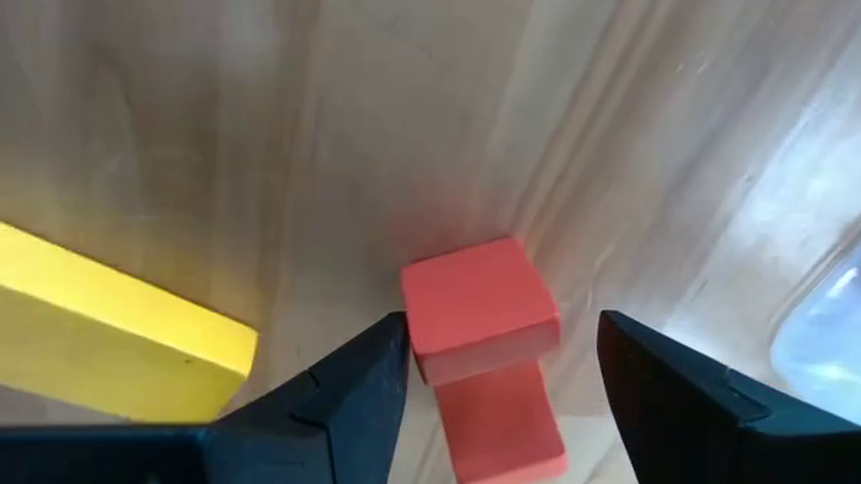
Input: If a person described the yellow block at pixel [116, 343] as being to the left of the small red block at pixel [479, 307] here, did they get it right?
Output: yes
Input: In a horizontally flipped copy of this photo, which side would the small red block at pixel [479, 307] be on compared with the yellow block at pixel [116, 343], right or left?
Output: left
